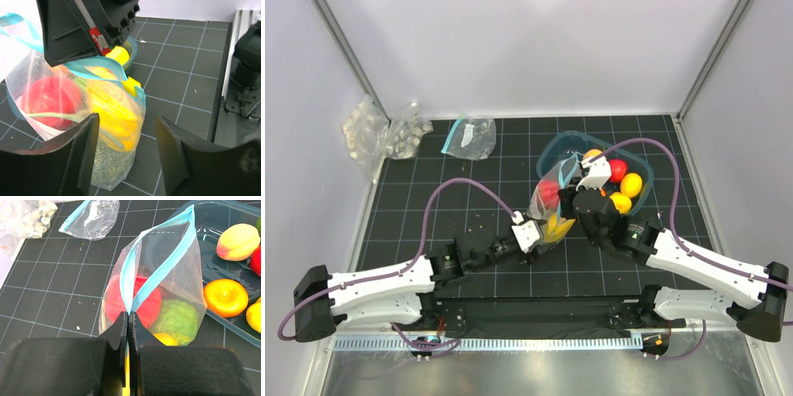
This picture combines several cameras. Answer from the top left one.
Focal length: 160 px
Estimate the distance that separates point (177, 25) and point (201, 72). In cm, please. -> Roughly 22.9 cm in a straight line.
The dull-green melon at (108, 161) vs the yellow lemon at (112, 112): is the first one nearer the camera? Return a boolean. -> False
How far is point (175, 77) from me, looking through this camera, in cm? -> It's about 44.6 cm away.
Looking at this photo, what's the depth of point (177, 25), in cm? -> Maybe 56.8 cm.
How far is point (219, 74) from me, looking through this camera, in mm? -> Looks like 424 mm.
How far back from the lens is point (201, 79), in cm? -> Looks like 42.6 cm.
